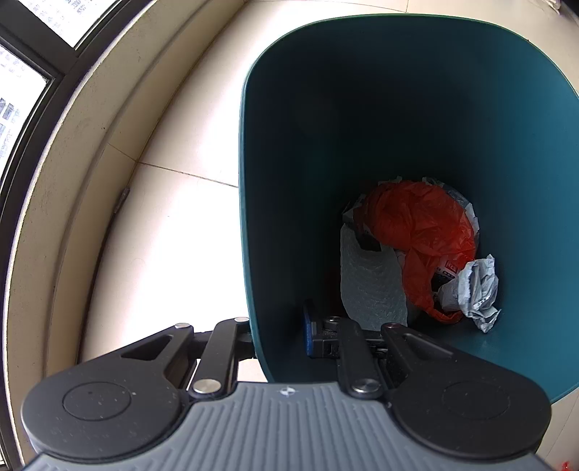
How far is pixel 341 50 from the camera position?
0.162 metres

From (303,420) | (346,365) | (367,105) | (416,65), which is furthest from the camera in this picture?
(367,105)

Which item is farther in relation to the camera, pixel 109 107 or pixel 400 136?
pixel 109 107

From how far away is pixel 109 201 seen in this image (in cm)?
52.3

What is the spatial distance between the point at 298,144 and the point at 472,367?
0.630 ft

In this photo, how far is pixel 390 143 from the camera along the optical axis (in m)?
0.277

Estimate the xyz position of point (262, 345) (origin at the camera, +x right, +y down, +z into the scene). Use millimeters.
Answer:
(-13, 44, 111)

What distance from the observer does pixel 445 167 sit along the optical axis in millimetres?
291

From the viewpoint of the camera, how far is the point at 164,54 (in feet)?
1.627

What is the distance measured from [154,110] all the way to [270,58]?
0.564 metres

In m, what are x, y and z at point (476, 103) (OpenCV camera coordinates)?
(0.179, -0.138, 0.190)

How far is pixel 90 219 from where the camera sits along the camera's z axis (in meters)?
0.488

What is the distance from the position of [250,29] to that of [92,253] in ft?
2.331

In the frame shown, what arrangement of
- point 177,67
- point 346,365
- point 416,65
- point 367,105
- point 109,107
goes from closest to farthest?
point 346,365 → point 416,65 → point 367,105 → point 109,107 → point 177,67

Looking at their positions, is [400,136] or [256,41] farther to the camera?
[256,41]

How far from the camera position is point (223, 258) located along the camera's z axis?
435 millimetres

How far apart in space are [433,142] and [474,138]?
5.1 centimetres

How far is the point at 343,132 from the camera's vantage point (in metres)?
0.248

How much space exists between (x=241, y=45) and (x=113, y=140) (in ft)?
1.302

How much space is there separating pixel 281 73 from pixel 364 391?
0.184 meters

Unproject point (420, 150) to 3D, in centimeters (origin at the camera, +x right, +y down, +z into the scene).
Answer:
(15.3, -11.3, 28.1)

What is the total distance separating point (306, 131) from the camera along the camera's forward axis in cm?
21.0

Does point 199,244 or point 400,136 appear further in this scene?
point 199,244
